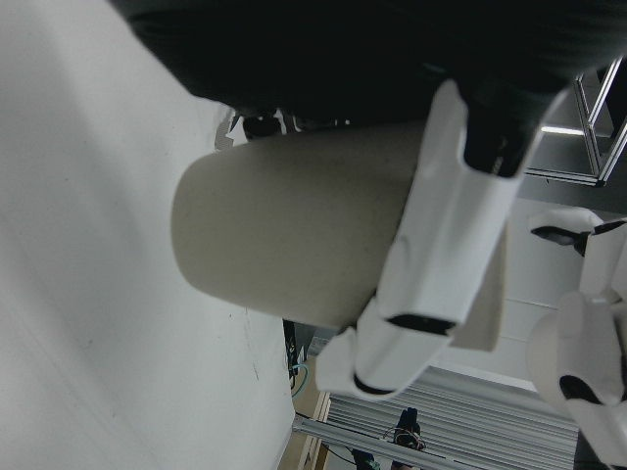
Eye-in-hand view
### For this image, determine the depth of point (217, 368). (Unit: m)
Close to 0.648 m.

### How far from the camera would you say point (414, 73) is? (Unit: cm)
I'd say 8.3 cm.

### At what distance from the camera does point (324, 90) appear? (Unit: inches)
I'd say 3.7 in.

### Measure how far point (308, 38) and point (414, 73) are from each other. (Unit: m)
0.021 m or so.

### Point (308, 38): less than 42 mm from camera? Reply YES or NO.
NO.

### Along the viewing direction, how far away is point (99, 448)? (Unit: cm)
That's 41.3 cm.

